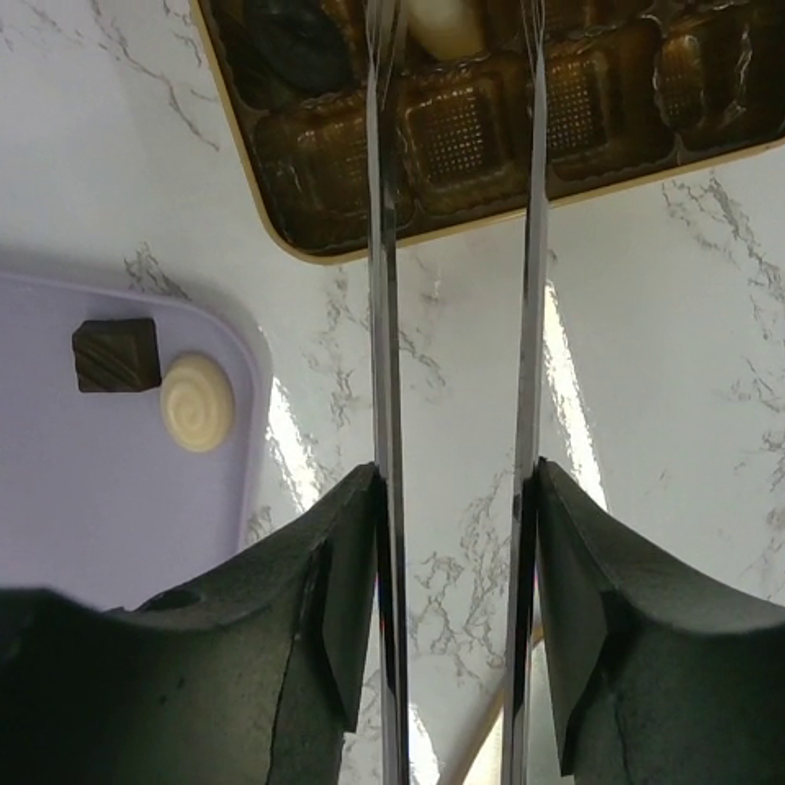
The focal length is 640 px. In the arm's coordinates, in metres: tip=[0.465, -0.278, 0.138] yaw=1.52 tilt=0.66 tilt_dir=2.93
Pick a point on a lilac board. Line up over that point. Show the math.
Lilac board: at (66, 489)
Spot straight below the gripper: (422, 373)
Error right in the image ≈ -0.147 m
Error up in the image ≈ -0.044 m
Image right, in the arm's axes = (cos(yaw), sin(yaw)) = (cos(1.52), sin(1.52)) = (0.051, 0.999)
Image up, in the arm's axes = (-sin(yaw), cos(yaw)) = (-0.999, 0.051)
Move = error right × image right + error up × image up = -0.147 × (0.051, 0.999) + (-0.044) × (-0.999, 0.051) = (0.036, -0.149) m
Target = tip + move = (0.465, -0.278) + (0.036, -0.149) = (0.501, -0.427) m
Distance to move = √(0.036² + (-0.149)²) = 0.153 m
Already lined up (within 0.02 m)? 0.153 ≥ 0.02, so no
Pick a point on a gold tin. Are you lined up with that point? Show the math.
Gold tin: at (676, 89)
Spot straight below the gripper: (422, 373)
Error right in the image ≈ 0.096 m
Error up in the image ≈ 0.108 m
Image right, in the arm's axes = (cos(yaw), sin(yaw)) = (cos(1.52), sin(1.52)) = (0.051, 0.999)
Image up, in the arm's axes = (-sin(yaw), cos(yaw)) = (-0.999, 0.051)
Move = error right × image right + error up × image up = 0.096 × (0.051, 0.999) + 0.108 × (-0.999, 0.051) = (-0.103, 0.101) m
Target = tip + move = (0.465, -0.278) + (-0.103, 0.101) = (0.362, -0.177) m
Distance to move = √((-0.103)² + 0.101²) = 0.144 m
Lined up (within 0.02 m)? 0.144 ≥ 0.02, so no
